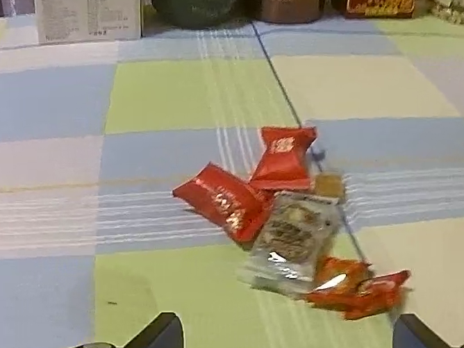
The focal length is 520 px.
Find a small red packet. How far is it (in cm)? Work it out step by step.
Position in the image: (217, 194)
Endpoints: (194, 177), (261, 226)
Apparent size = √((261 − 194)² + (226 − 177)²) = 83 px
True size ≈ 5.7 cm
Distance = focal length × true size / apparent size = 520 × 5.7 / 83 = 35.7 cm
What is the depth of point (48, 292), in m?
0.294
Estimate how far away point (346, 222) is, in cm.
37.4
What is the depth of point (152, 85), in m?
0.505
